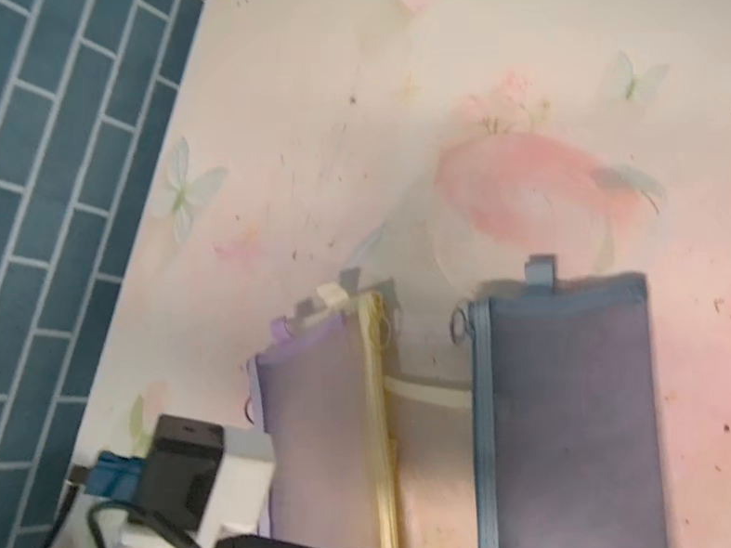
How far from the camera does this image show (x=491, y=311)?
1.392 feet

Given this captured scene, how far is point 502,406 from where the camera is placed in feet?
1.329

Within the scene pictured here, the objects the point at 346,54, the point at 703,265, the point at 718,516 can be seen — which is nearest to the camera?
the point at 718,516

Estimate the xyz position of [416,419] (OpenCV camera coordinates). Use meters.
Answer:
(0.040, 0.094, 0.450)

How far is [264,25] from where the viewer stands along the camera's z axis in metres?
0.663

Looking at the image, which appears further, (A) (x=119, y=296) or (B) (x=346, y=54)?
(A) (x=119, y=296)

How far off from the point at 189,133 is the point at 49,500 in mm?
386

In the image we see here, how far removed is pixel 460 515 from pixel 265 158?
1.162 ft

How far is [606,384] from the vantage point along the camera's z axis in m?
0.361

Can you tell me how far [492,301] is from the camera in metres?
0.425

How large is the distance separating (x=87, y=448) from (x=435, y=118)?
47.2 cm

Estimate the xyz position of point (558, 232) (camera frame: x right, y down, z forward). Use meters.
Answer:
(0.131, -0.025, 0.401)

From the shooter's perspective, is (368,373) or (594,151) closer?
(594,151)

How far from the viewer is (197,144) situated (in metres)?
0.695

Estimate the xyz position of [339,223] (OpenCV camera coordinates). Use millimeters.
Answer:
(-16, -40, 537)

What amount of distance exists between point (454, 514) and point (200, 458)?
0.702 feet

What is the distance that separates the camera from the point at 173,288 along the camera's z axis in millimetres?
671

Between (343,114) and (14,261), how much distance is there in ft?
1.190

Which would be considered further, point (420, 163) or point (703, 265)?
point (420, 163)

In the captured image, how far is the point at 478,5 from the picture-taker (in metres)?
0.483

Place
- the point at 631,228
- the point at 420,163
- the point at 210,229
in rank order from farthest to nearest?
1. the point at 210,229
2. the point at 420,163
3. the point at 631,228

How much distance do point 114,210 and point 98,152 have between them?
6.0cm

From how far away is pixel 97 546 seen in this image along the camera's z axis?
267 millimetres
